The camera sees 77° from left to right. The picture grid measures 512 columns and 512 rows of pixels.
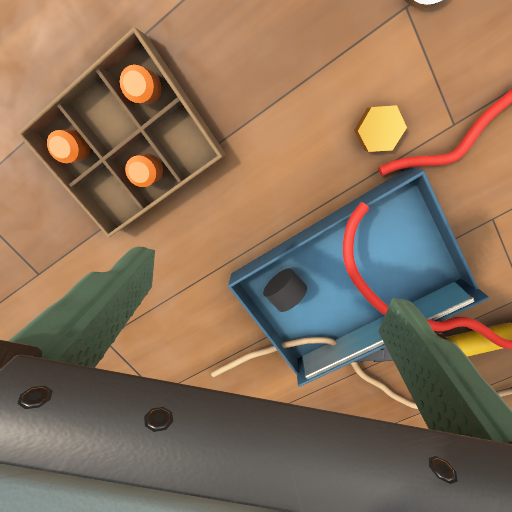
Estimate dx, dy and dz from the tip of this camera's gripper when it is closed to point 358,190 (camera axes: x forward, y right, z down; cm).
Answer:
(11.9, 7.9, -7.2)

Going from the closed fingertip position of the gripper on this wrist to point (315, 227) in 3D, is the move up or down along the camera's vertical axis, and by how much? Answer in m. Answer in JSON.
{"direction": "up", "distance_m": 0.041}

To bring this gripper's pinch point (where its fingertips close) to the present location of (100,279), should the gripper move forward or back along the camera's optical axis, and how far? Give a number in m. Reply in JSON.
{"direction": "back", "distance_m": 0.039}

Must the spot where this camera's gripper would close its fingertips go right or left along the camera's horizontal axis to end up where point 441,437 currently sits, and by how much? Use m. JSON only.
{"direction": "right", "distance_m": 0.029}

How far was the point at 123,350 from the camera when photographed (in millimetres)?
345

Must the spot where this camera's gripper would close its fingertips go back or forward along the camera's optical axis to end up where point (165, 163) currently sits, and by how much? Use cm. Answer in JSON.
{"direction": "forward", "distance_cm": 9.7}

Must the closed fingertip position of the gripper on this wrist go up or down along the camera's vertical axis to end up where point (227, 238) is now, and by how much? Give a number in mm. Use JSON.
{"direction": "up", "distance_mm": 33}

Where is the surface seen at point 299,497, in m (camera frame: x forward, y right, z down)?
(0.048, 0.006, 0.036)

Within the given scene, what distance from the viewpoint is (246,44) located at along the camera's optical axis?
9.17 inches

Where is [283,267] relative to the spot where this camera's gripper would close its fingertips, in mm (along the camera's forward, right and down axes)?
(144, 18, -6)

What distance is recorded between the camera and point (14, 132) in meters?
0.262

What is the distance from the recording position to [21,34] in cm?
23.6

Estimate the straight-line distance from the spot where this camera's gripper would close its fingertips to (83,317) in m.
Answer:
0.082

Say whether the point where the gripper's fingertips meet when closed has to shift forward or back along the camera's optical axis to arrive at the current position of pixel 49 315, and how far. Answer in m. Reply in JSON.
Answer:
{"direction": "back", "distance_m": 0.061}

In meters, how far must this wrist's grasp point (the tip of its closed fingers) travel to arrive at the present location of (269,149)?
0.150

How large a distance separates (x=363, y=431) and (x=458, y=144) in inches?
10.52

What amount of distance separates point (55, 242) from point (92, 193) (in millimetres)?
66

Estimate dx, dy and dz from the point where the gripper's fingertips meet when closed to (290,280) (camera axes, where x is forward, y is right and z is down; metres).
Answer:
(0.118, 0.022, 0.004)

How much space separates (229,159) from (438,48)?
6.72 inches

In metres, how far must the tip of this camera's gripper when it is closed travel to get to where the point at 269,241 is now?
0.143
